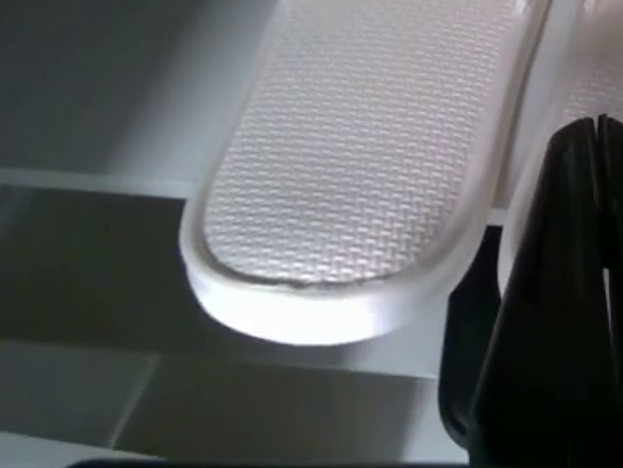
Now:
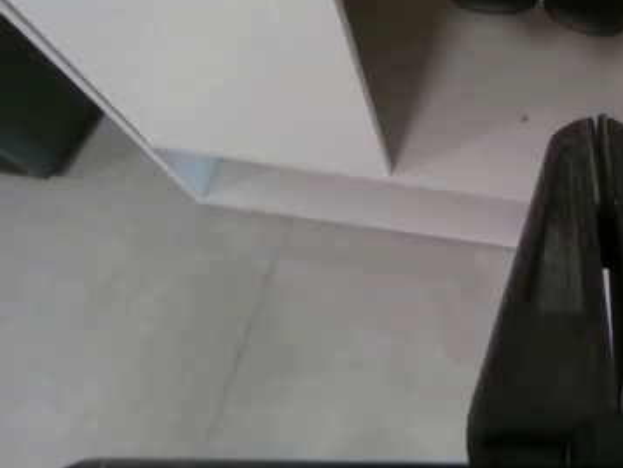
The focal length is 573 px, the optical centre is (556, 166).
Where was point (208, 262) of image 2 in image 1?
out of view
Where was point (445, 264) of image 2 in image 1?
out of view
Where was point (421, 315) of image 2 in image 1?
out of view
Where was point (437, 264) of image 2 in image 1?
out of view
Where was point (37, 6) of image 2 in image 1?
out of view
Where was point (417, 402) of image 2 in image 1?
out of view
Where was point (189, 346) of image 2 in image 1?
out of view
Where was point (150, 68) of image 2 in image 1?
out of view
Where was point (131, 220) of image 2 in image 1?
out of view
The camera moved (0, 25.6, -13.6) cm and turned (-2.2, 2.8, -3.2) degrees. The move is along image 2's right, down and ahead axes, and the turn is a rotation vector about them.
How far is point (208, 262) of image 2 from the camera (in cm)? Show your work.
Match in image 1: out of view, so can't triangulate
Depth by eye ≈ 77.4 cm
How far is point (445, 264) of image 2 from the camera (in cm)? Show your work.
Match in image 1: out of view, so can't triangulate
Depth by eye ≈ 79.8 cm
